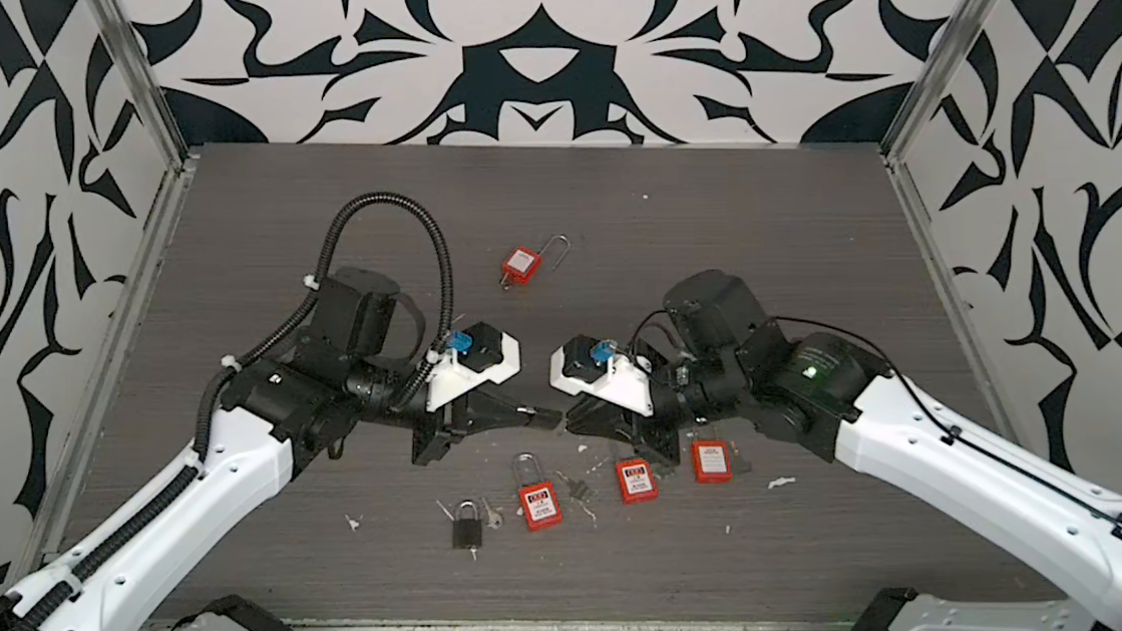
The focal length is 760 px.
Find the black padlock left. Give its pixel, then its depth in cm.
(468, 531), 85.2 cm
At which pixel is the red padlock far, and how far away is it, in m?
(522, 262), 1.081 m
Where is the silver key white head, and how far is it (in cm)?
(578, 490), 88.4 cm
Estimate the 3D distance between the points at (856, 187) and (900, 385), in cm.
75.3
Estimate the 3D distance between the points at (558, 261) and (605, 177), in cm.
21.1
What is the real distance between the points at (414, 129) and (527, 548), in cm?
68.9
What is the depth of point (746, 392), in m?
0.580
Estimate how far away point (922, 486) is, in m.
0.506
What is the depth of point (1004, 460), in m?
0.480
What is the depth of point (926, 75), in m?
1.163
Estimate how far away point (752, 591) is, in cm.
81.7
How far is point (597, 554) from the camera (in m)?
0.848
